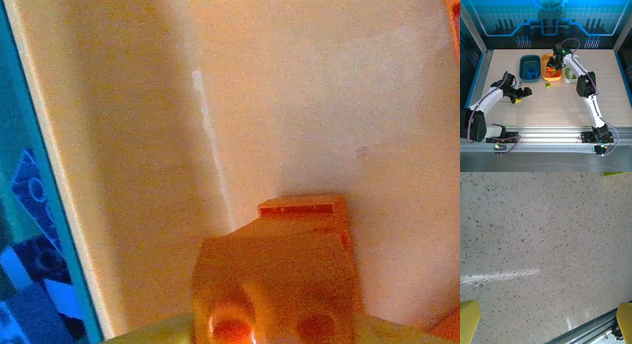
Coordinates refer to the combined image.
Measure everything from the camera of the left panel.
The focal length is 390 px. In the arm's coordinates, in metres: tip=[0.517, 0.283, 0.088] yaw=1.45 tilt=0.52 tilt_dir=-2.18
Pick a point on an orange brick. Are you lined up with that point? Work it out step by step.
Orange brick: pixel (277, 284)
Going straight down, the gripper lands at: (272, 332)
Offset right in the image ≈ 0.008 m
Offset up in the image ≈ 0.019 m
Image right, in the arm's axes = (cos(yaw), sin(yaw)) = (cos(1.45), sin(1.45)) = (0.121, 0.993)
Image up, in the arm's axes = (-sin(yaw), cos(yaw)) = (-0.993, 0.121)
Move = offset right · image right + offset up · image up = 0.008 · (0.121, 0.993) + 0.019 · (-0.993, 0.121) = (-0.018, 0.010) m
New position = tip + move = (0.517, 0.283) + (-0.018, 0.010) = (0.499, 0.293) m
Distance to move = √((-0.018)² + 0.010²) = 0.021 m
Lined up (within 0.02 m)? 0.021 ≥ 0.02, so no
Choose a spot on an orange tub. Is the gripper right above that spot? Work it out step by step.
Orange tub: pixel (295, 76)
Going straight down, the gripper lands at: (272, 332)
Offset right in the image ≈ -0.020 m (as if seen from straight overhead; perspective puts the point's pixel right of the landing spot)
Offset up in the image ≈ 0.063 m
Image right, in the arm's axes = (cos(yaw), sin(yaw)) = (cos(1.45), sin(1.45)) = (0.121, 0.993)
Image up, in the arm's axes = (-sin(yaw), cos(yaw)) = (-0.993, 0.121)
Move = offset right · image right + offset up · image up = -0.020 · (0.121, 0.993) + 0.063 · (-0.993, 0.121) = (-0.065, -0.012) m
New position = tip + move = (0.517, 0.283) + (-0.065, -0.012) = (0.452, 0.271) m
Distance to move = √((-0.065)² + (-0.012)²) = 0.066 m
Lined up (within 0.02 m)? 0.066 ≥ 0.02, so no
